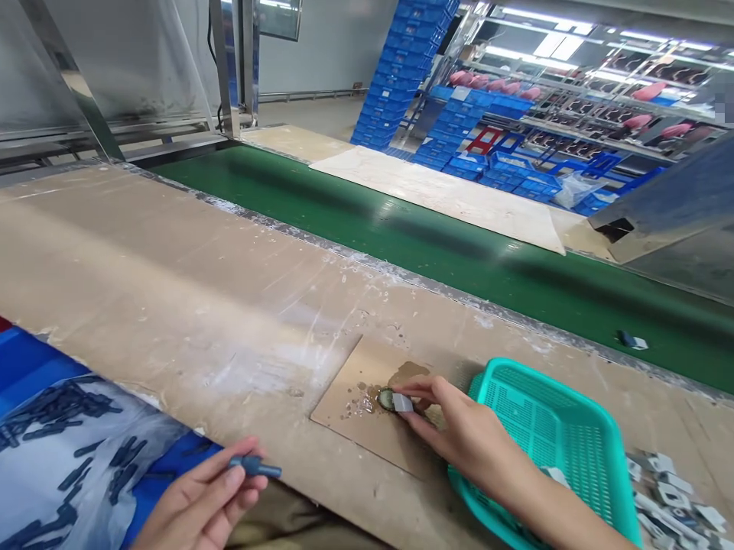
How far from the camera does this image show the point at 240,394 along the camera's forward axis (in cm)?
26.0

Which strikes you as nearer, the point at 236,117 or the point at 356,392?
the point at 356,392

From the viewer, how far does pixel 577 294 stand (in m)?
0.675

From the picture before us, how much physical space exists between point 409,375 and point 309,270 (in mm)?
265

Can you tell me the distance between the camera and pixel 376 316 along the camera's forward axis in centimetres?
41.6

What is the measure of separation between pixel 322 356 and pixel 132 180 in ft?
2.110

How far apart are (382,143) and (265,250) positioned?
10.063 feet

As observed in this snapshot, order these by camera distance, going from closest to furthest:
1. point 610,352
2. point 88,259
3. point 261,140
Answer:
point 88,259, point 610,352, point 261,140

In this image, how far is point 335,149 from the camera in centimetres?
93.7

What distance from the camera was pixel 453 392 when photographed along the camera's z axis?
256 millimetres

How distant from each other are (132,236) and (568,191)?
14.493 ft

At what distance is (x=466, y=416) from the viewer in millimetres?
244

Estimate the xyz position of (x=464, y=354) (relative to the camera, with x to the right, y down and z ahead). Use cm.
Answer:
(14.5, 16.5, 42.3)

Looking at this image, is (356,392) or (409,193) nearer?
(356,392)

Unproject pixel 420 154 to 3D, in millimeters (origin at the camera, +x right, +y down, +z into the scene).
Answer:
(549, -1756, 2870)

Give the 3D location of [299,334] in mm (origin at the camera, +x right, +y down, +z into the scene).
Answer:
(-99, 116, 341)

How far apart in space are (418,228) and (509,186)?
3207 mm

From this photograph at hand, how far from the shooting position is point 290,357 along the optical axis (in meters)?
0.314

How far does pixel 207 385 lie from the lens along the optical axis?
25.2cm

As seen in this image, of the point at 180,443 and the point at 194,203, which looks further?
the point at 194,203

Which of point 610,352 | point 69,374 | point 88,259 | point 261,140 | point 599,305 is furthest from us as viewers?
point 261,140

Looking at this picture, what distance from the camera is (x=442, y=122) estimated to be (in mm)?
2548

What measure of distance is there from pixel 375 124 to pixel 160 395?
3.303m
